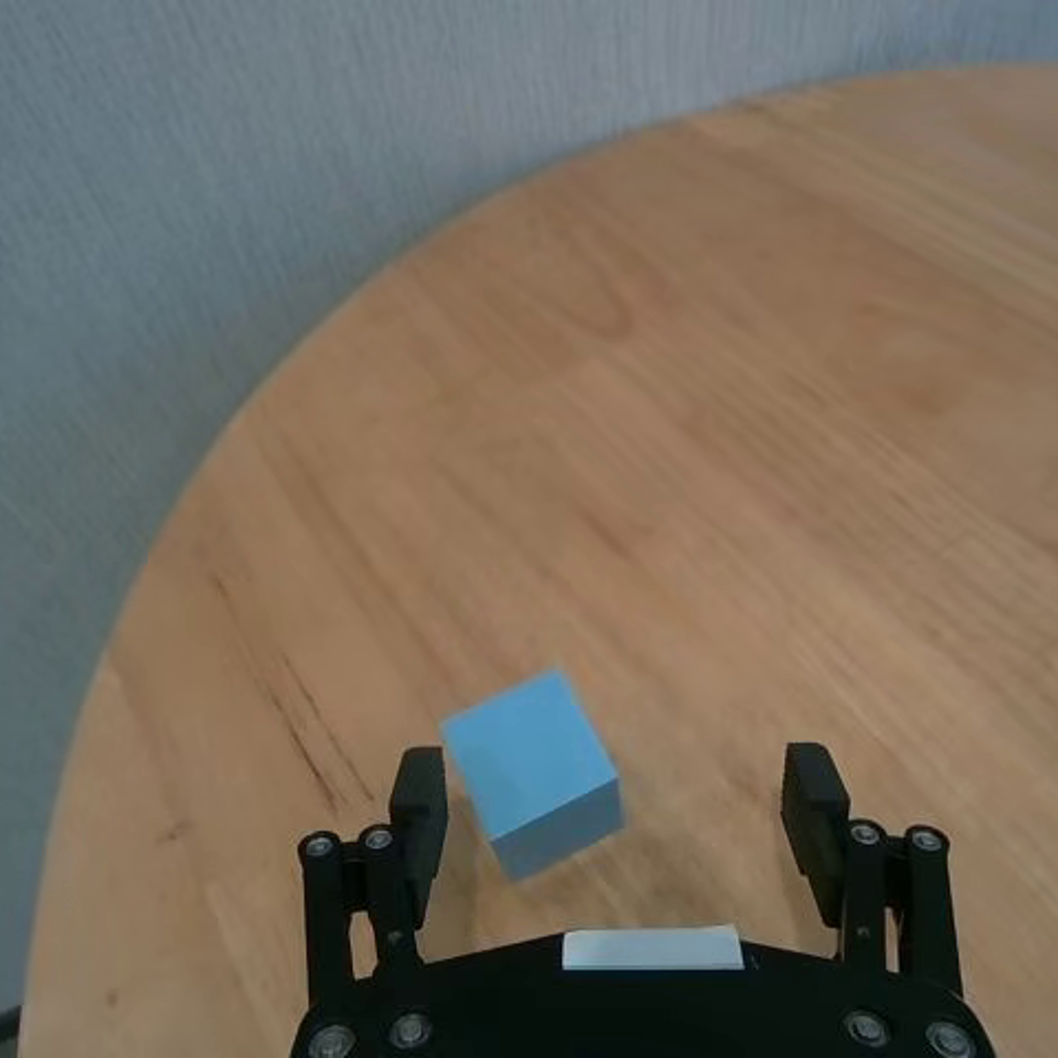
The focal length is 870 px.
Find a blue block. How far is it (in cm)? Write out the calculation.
Location: (530, 754)
Opposite edges: (496, 694), (574, 850)
Size in the image = sqrt((574 - 496)^2 + (850 - 694)^2) = 174 px
Real size: about 4.0 cm
Depth = focal length * real size / size in the image = 870 * 4.0 / 174 = 20.0 cm
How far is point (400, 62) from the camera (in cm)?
33.8
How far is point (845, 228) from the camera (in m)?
0.33
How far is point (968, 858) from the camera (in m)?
0.19
